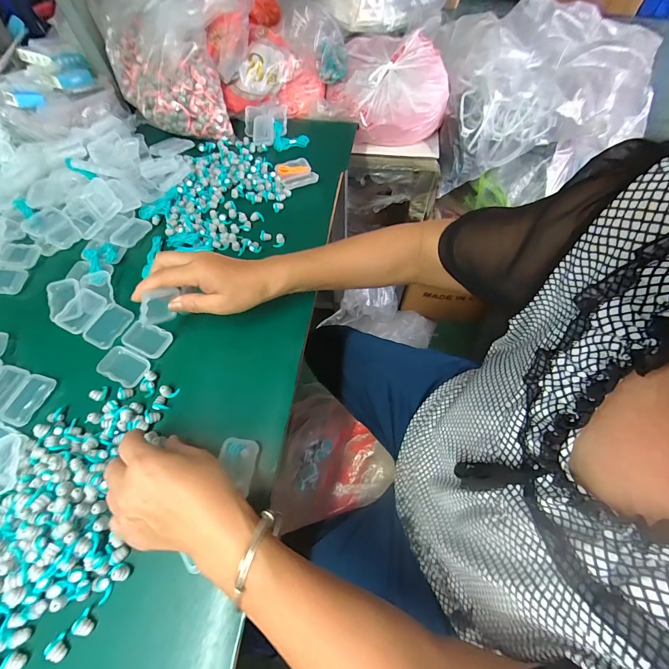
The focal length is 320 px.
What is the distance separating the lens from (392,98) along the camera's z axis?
24.17 inches

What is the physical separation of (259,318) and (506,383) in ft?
0.909

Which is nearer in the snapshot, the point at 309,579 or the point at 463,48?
the point at 309,579

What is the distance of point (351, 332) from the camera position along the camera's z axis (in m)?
0.629

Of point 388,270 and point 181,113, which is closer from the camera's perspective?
point 388,270

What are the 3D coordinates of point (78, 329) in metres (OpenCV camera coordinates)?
(-0.312, -0.006, 0.391)

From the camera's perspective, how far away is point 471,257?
31.8 cm

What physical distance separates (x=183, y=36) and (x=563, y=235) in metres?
0.658

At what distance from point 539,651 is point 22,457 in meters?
0.463

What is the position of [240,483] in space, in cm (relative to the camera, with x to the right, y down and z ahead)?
(-9.0, 14.3, 30.8)

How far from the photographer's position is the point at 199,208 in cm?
49.7

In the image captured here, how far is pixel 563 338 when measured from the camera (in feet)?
0.764

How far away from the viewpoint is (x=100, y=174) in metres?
0.460

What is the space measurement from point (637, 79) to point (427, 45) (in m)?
0.519

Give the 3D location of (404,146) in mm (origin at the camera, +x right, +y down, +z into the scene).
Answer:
(148, -396, 676)

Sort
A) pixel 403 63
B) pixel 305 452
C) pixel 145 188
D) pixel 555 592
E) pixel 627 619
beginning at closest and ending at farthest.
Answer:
pixel 627 619, pixel 555 592, pixel 145 188, pixel 403 63, pixel 305 452

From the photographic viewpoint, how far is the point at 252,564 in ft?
0.729

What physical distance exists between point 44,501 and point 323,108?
72.0 centimetres

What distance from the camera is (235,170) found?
0.526 metres

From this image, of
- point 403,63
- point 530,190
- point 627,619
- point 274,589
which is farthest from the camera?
point 530,190

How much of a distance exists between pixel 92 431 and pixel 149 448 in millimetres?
142

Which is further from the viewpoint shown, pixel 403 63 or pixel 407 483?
pixel 403 63

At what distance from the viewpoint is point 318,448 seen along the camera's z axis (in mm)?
972
